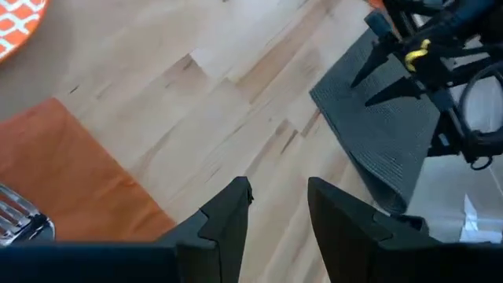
(1) Compute the lateral displacement of the napkin at (71, 181) from the center of the fingertips. In centimetres, please. Roughly is fine.
Solution: Left 14 cm
(2) Would moving the gripper 9.9 cm in its pointing direction leave it still before the napkin at (71, 181)? Yes or no?
Solution: No
